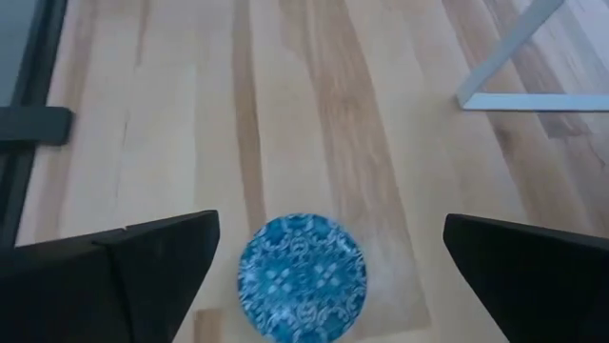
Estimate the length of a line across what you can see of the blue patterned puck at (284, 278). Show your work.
Actual span ≈ 6.0 cm
Edges: (239, 278), (365, 278)
Span in the image = 365 - 239 = 126 px
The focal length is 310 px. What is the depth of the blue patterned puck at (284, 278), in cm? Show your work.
Distance = focal length · actual span / span in the image = 310 · 6.0 / 126 = 14.8 cm
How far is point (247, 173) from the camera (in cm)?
21.0
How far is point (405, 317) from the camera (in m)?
0.182
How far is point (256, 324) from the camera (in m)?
0.137
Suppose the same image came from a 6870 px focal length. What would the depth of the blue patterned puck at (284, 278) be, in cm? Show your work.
Distance = focal length · actual span / span in the image = 6870 · 6.0 / 126 = 327.1 cm
